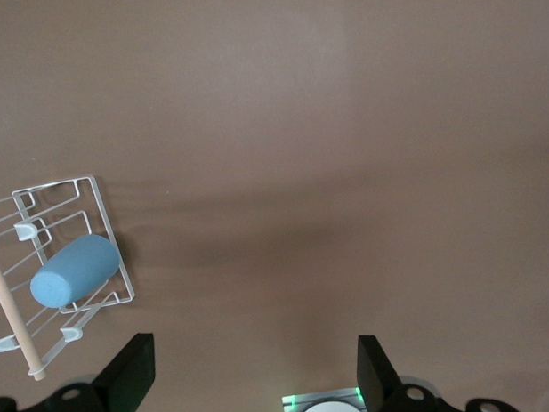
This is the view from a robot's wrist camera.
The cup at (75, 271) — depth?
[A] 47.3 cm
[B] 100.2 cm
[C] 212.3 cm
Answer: [A] 47.3 cm
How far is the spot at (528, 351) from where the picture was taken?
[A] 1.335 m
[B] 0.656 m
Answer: [B] 0.656 m
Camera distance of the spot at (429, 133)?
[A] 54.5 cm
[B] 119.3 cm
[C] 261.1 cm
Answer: [A] 54.5 cm
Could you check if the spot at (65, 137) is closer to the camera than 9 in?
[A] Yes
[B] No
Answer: [B] No
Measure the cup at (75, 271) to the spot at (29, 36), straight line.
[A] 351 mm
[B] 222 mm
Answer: [A] 351 mm
